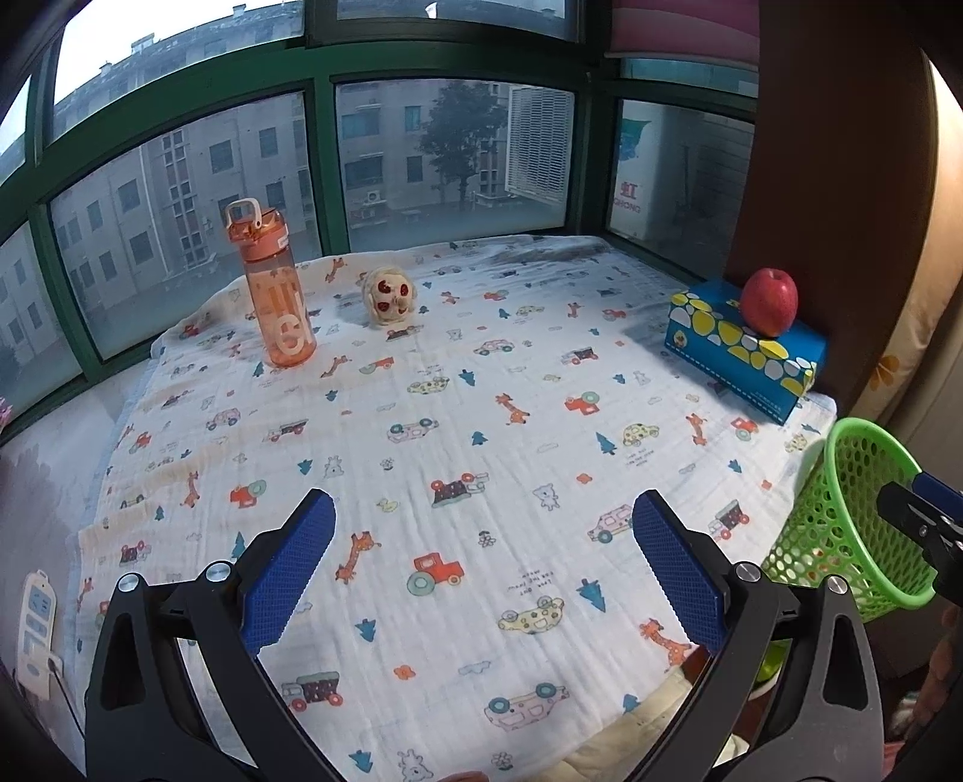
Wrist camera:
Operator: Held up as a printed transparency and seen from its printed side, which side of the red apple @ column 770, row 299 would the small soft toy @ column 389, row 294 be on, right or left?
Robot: left
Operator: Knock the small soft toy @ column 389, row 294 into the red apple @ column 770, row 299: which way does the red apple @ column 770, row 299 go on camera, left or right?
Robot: right
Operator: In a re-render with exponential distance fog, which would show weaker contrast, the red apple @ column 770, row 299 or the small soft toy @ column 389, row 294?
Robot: the small soft toy
